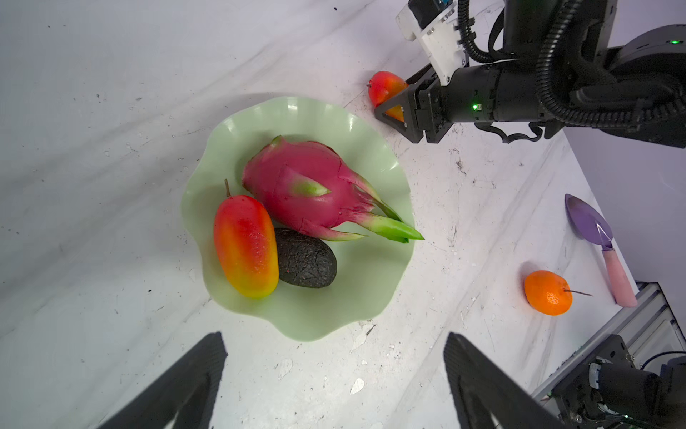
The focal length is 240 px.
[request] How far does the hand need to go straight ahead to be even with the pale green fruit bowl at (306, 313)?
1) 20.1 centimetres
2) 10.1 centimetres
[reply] 2
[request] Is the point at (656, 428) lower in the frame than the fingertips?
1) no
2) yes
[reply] 2
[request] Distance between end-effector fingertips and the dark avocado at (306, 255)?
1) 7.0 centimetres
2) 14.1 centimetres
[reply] 2
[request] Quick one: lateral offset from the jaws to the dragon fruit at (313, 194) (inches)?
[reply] 0.7 inches left
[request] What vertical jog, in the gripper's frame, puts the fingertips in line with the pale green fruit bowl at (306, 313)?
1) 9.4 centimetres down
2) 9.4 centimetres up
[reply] 1
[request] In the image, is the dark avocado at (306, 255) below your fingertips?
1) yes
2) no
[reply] 2
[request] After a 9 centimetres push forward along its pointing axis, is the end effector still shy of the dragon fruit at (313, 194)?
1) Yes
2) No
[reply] 1
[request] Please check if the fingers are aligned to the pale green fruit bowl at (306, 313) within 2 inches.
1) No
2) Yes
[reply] 1
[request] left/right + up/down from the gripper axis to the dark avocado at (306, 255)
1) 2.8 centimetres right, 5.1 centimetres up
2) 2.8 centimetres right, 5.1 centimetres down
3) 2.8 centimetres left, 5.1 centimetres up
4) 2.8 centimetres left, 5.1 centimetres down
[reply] 4
